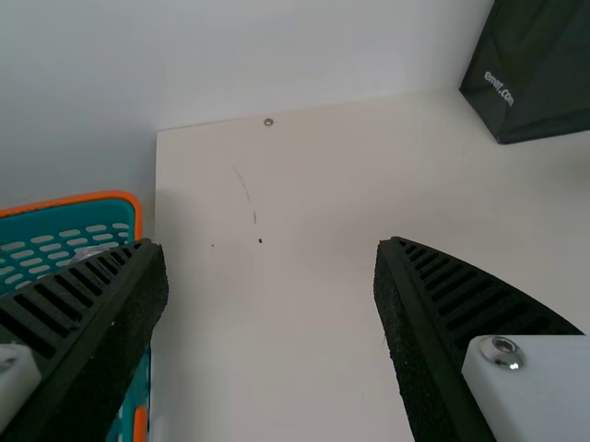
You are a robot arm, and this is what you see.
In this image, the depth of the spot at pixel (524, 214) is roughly 443 millimetres.
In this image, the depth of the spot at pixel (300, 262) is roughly 416 millimetres.
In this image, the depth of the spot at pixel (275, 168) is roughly 496 millimetres.
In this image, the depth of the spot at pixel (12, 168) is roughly 553 millimetres.
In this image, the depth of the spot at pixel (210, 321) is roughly 380 millimetres.
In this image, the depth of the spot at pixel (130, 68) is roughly 463 millimetres.
